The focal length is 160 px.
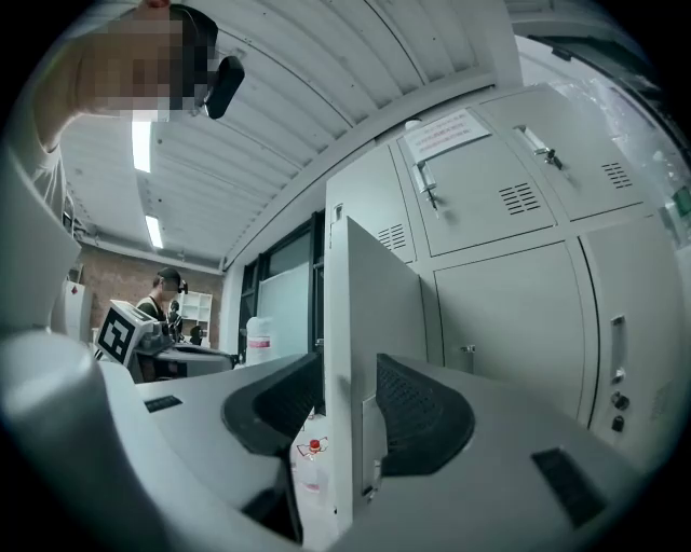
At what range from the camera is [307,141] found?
1313 millimetres

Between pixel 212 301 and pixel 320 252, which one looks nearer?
pixel 320 252

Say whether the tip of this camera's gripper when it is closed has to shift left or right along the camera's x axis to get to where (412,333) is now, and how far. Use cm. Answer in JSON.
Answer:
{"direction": "right", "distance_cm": 10.4}

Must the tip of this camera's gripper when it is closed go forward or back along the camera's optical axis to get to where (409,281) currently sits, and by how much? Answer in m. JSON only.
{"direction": "forward", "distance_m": 0.144}

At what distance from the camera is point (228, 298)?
3.205 metres

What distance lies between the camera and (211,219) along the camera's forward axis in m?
2.201

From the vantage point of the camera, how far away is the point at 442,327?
0.272 meters

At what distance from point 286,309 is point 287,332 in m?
0.303

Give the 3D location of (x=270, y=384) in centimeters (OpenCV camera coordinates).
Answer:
(-3.5, 5.1, 6.4)

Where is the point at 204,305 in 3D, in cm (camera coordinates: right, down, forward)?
(-351.5, 77.0, 329.0)

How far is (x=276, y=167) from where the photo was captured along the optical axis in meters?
1.559

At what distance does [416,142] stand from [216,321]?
16.033 feet

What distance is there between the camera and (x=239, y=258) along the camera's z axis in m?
3.184

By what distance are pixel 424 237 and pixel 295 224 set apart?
215.8 centimetres

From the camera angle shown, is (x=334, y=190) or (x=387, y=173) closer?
(x=387, y=173)

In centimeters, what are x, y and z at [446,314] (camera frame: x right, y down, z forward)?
(18.8, 7.4, 27.1)

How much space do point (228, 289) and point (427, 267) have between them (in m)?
4.213

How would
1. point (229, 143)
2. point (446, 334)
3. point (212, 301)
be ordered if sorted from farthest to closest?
point (212, 301), point (229, 143), point (446, 334)

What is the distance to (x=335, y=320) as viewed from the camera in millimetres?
116

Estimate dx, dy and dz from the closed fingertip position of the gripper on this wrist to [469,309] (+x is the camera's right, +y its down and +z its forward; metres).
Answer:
(0.226, 0.009, 0.139)

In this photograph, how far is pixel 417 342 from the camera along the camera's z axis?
0.234m

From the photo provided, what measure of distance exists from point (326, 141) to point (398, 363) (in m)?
1.859

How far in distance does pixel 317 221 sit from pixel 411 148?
1.629 meters

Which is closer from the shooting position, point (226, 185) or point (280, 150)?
point (280, 150)

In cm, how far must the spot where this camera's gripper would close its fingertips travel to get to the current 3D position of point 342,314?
2.7

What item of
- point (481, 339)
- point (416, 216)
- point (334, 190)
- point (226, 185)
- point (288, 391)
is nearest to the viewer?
point (288, 391)

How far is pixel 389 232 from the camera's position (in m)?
0.391
